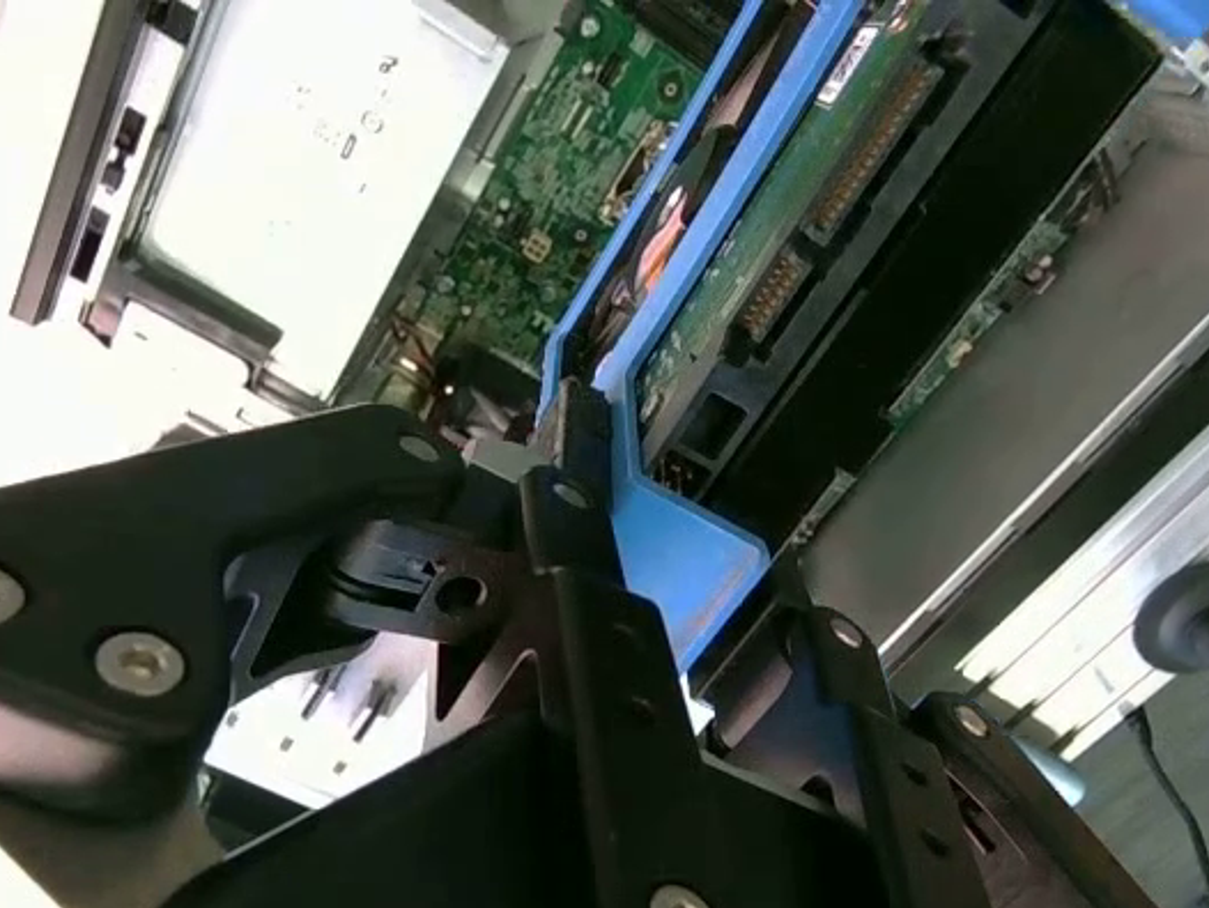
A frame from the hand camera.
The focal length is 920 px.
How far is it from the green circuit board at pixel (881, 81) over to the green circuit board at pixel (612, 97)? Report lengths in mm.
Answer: I get 315 millimetres.
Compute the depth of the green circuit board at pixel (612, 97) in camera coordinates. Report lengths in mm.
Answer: It's 399 millimetres away.
